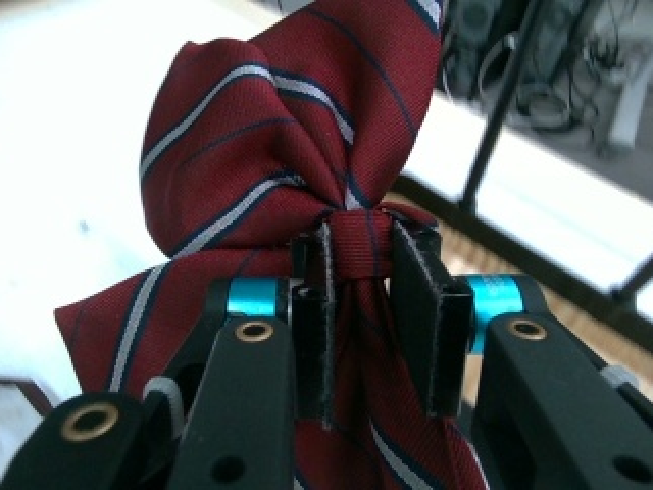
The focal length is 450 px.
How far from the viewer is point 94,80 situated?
372 mm

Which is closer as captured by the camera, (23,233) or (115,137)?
(23,233)

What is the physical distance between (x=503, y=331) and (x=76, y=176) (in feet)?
1.01

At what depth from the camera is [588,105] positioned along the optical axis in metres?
1.53

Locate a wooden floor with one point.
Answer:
[547,297]

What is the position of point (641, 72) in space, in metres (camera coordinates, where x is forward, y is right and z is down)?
(1.452, 1.022, -0.560)

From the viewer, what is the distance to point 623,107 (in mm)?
1419

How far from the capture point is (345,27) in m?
0.11

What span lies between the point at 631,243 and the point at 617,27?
203.4 cm

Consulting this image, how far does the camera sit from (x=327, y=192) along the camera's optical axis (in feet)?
0.36

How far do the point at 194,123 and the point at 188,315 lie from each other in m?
0.05

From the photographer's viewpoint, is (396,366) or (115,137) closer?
(396,366)

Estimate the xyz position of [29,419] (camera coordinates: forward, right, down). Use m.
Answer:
(0.199, -0.136, 0.080)

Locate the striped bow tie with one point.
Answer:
(272, 143)

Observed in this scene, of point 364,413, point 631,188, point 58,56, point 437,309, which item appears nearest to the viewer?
point 437,309

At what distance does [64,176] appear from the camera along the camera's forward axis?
297 millimetres

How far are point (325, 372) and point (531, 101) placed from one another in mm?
1675

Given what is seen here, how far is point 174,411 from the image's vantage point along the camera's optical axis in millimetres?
62

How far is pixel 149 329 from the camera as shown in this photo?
10.8 centimetres
